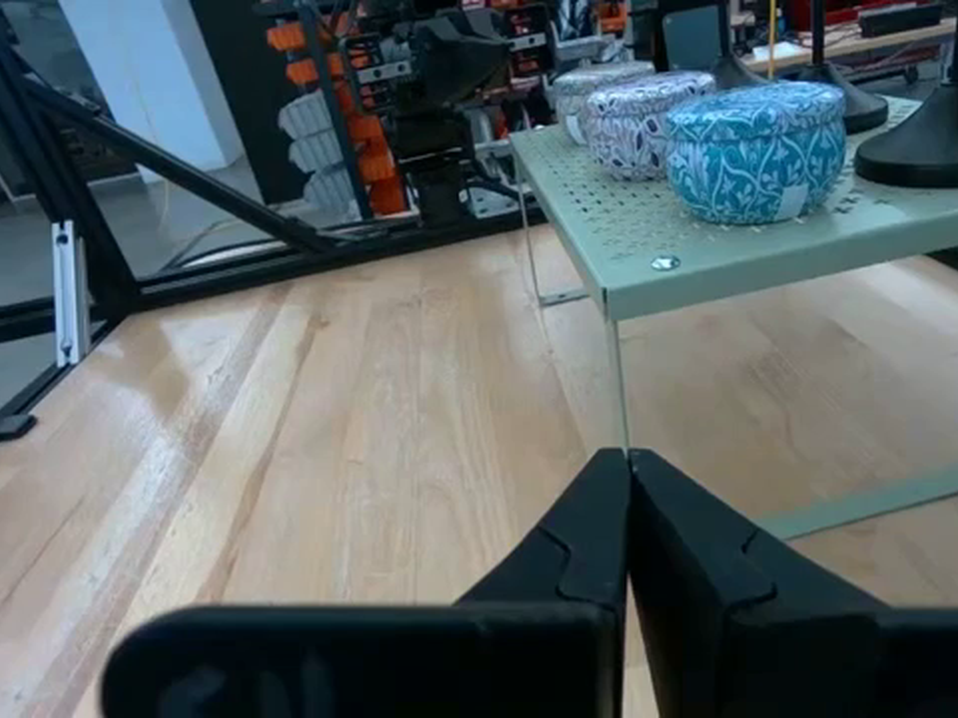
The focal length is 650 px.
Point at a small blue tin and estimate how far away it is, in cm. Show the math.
Location: (757, 136)
Opposite edges: (671, 152), (843, 152)
Apparent size = 843 - 671 = 172 px
Real size ≈ 5.7 cm
Distance = focal length × real size / apparent size = 650 × 5.7 / 172 = 21.5 cm
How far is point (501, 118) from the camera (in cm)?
224.2
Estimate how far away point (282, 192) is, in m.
3.800
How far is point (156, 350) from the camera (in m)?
0.594
